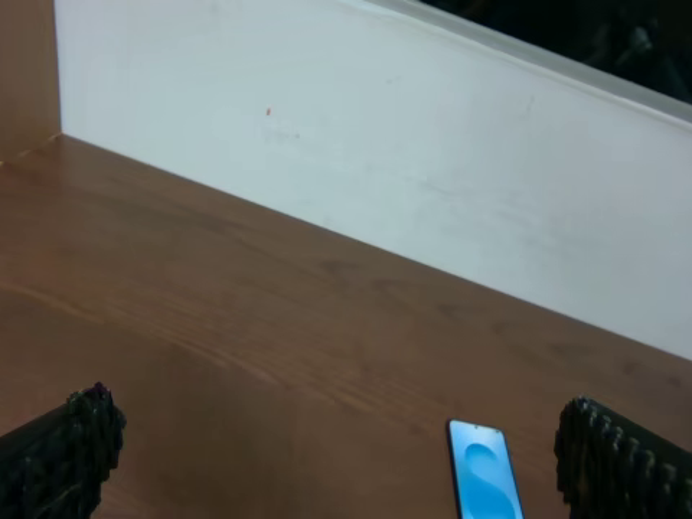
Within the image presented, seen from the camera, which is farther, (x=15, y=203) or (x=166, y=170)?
(x=166, y=170)

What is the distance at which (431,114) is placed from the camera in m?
0.693

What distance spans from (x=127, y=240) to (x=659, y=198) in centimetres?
78.6

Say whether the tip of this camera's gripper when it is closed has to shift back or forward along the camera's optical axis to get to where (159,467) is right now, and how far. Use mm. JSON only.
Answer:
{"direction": "forward", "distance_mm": 334}

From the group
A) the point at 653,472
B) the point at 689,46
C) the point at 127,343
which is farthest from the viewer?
the point at 689,46

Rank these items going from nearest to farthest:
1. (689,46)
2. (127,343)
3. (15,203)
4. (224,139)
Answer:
(127,343) < (15,203) < (224,139) < (689,46)

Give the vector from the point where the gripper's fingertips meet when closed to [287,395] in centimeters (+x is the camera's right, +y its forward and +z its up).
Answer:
(-6.4, 44.0, -12.2)

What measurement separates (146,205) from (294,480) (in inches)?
18.67

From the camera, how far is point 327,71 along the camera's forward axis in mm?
681

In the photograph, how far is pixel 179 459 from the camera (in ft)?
1.451

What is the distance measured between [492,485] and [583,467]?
494mm

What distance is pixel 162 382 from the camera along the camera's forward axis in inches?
19.59

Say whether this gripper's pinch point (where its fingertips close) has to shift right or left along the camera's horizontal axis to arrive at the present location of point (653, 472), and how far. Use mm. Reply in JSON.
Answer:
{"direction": "right", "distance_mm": 50}

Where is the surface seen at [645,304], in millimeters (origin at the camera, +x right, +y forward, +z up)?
(519, 817, -79)

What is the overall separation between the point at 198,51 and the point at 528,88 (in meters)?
0.482

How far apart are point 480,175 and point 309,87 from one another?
29.5 centimetres

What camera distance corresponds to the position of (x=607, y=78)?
2.195 feet

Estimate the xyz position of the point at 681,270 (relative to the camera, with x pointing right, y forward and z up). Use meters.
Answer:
(0.550, 0.771, -0.018)

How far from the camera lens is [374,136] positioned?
723mm

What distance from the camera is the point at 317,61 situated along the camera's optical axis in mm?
675

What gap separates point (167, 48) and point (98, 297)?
390 millimetres

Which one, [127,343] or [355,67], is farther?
[355,67]

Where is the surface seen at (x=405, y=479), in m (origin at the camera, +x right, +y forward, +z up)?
(0.064, 0.502, -0.236)

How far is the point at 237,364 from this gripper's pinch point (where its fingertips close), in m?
0.476

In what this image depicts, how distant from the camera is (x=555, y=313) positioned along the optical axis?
84.5 cm

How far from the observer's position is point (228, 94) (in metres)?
0.720

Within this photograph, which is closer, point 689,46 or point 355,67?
point 355,67
